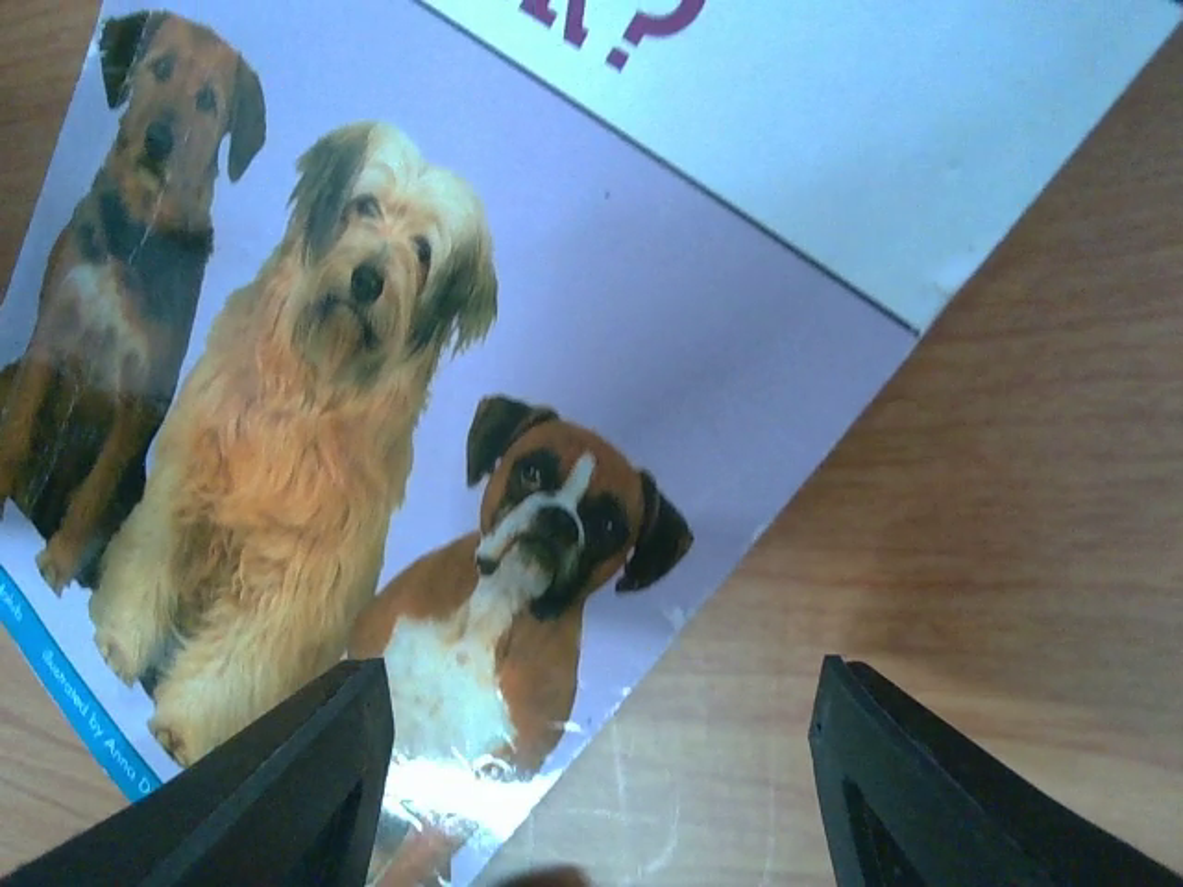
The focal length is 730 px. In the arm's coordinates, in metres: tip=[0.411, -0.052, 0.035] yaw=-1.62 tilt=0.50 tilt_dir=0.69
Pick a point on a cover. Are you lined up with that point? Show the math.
Cover: at (463, 315)
Where the gripper would land: (627, 668)
Offset right in the image ≈ -0.028 m
Offset up in the image ≈ 0.052 m
Image right, in the arm's axes = (cos(yaw), sin(yaw)) = (cos(-1.62), sin(-1.62)) = (-0.049, -0.999)
Image up, in the arm's axes = (-sin(yaw), cos(yaw)) = (0.999, -0.049)
Move = offset right · image right + offset up · image up = -0.028 · (-0.049, -0.999) + 0.052 · (0.999, -0.049) = (0.053, 0.025) m
New position = tip + move = (0.411, -0.052) + (0.053, 0.025) = (0.464, -0.027) m
Length of the move = √(0.053² + 0.025²) = 0.059 m
Lined up (within 0.02 m)? 0.059 ≥ 0.02, so no
